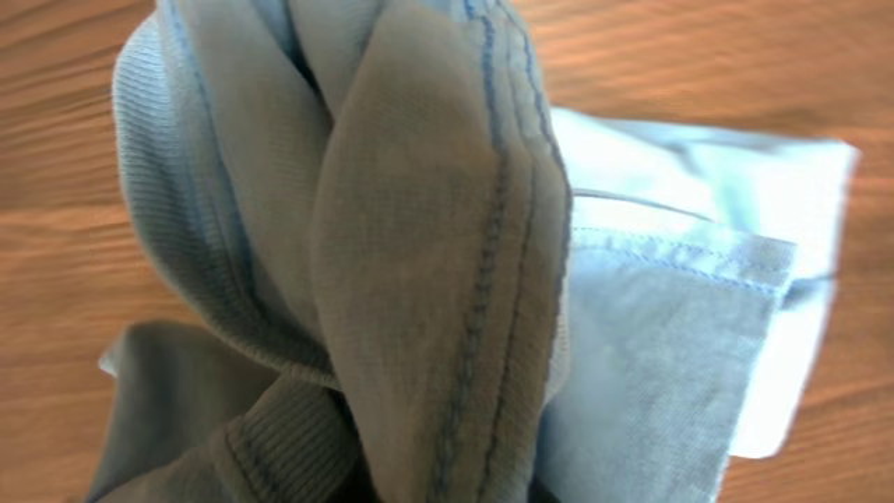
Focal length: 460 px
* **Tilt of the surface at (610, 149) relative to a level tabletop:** 15°
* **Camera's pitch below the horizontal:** 71°
